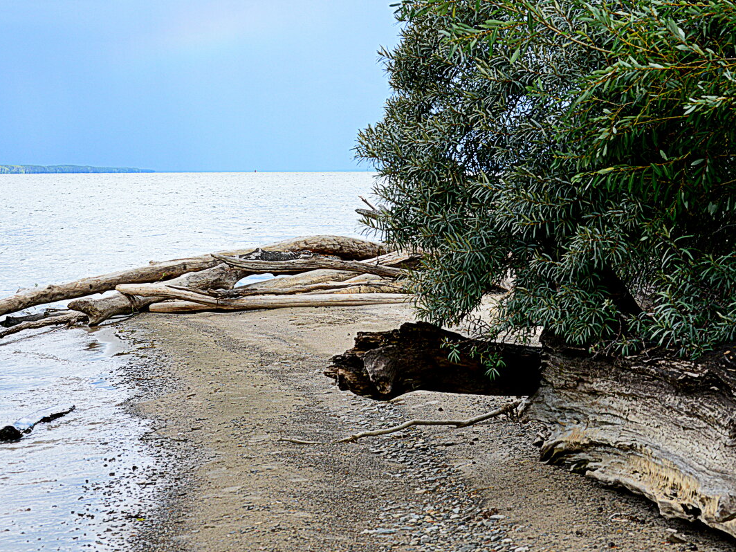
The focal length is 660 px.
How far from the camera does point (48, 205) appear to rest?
80627 millimetres

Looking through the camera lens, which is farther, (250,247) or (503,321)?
(250,247)

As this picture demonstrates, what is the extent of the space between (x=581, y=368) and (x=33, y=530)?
4.93 meters

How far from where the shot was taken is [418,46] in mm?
5894

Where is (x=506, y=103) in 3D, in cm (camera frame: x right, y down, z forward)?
(109, -137, 520)

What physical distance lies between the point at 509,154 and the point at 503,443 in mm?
3060

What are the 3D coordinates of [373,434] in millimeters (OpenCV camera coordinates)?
(60, 1595, 6621)

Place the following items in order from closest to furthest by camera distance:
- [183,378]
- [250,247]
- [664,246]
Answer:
[664,246] < [183,378] < [250,247]

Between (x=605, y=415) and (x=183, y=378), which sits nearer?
(x=605, y=415)

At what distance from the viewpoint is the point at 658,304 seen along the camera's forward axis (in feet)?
15.7

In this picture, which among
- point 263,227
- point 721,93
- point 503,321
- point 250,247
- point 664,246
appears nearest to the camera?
point 721,93

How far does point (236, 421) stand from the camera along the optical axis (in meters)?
7.99

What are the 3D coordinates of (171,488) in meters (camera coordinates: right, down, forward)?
(-1.85, 2.00, 6.25)

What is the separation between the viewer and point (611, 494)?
525 cm

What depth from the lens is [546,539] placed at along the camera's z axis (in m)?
4.68

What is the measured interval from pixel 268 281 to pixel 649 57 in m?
13.1

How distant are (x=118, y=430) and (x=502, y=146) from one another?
19.2ft

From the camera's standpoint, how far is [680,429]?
4.56 m

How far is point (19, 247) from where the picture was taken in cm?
3431

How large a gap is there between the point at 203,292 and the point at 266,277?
10371mm

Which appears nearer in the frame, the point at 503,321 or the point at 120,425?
the point at 503,321

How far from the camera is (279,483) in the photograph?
240 inches

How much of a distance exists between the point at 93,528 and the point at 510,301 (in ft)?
13.3
